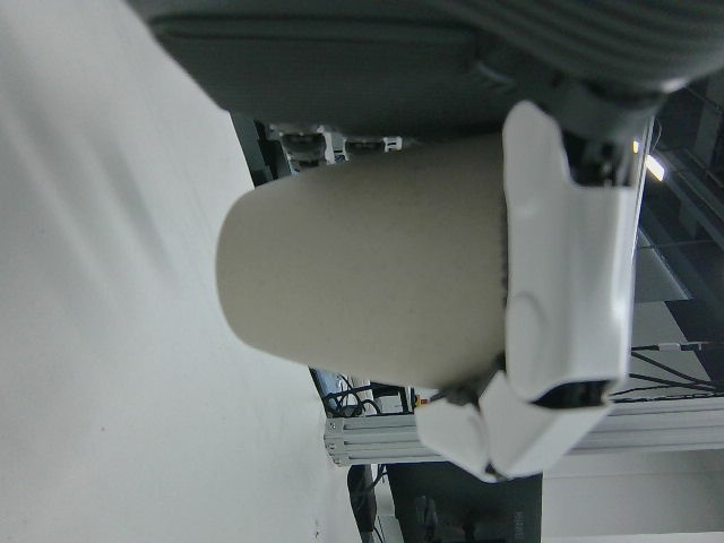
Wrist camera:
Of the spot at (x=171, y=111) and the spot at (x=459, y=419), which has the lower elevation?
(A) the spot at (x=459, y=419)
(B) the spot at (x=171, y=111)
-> (B)
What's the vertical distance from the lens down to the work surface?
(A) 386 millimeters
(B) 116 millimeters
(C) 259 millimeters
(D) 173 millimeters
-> (D)
